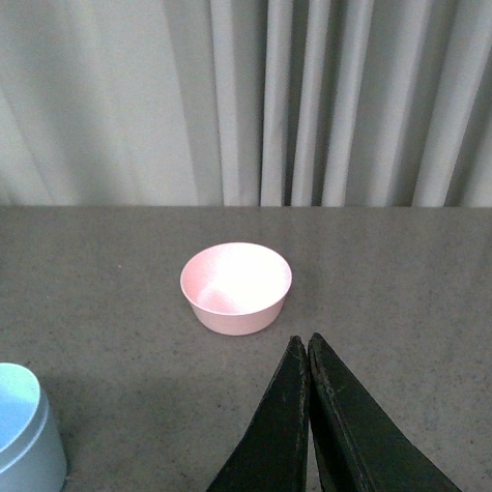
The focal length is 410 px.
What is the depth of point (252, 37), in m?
0.517
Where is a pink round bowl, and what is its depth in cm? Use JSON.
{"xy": [235, 284], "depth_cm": 50.2}
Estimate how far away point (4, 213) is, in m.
0.650
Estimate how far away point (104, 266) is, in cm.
54.0
